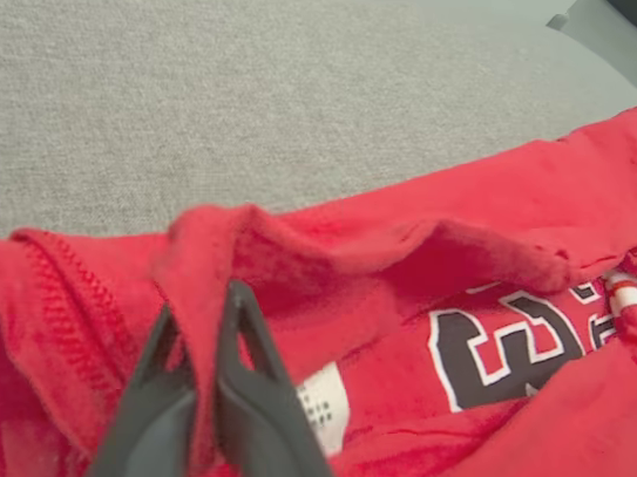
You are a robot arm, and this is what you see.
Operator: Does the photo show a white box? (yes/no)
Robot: no
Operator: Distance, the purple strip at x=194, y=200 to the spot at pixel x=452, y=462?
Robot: I can't answer that: there isn't a purple strip in the photo.
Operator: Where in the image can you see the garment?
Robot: x=497, y=414
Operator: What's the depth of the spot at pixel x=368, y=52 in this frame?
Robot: 12.7 inches
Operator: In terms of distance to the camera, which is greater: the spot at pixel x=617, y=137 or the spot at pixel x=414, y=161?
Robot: the spot at pixel x=617, y=137
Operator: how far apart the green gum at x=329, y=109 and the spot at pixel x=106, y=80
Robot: I don't see any green gum in this image.
